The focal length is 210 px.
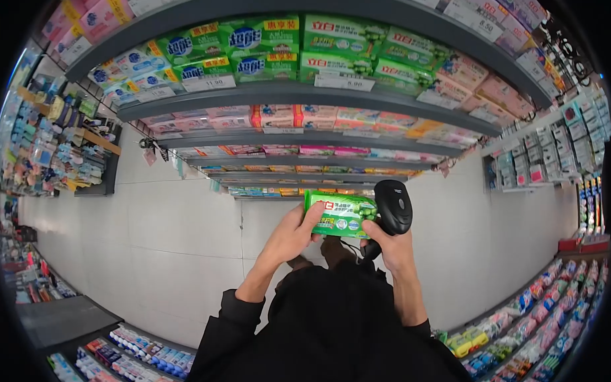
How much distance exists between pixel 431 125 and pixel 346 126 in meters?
0.221

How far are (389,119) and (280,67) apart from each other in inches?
11.49

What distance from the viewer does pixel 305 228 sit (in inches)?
12.39

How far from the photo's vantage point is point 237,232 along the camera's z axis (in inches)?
57.22

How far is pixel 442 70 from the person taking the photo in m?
0.259

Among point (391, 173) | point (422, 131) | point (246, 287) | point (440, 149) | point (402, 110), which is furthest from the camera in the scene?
point (391, 173)

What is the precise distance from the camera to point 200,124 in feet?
1.507

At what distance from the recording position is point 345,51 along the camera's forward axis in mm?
243

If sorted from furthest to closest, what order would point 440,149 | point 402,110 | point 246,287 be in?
point 440,149 → point 402,110 → point 246,287

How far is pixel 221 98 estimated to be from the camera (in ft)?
1.221

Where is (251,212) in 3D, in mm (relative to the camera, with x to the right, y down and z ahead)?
(-396, 157, 1471)

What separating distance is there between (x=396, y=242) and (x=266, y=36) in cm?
36.7

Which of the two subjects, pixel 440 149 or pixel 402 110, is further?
pixel 440 149

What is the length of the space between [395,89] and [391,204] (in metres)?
0.210

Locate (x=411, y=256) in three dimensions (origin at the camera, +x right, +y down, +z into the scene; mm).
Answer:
(183, 114, 307)

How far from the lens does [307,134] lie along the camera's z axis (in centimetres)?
53.3

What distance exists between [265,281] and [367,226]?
20.0 centimetres

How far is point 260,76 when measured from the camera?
11.77 inches

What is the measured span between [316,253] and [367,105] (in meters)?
1.129

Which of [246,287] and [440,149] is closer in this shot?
[246,287]

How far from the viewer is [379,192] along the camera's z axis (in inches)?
12.76

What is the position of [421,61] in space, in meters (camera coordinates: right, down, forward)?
(0.186, -0.208, 0.240)
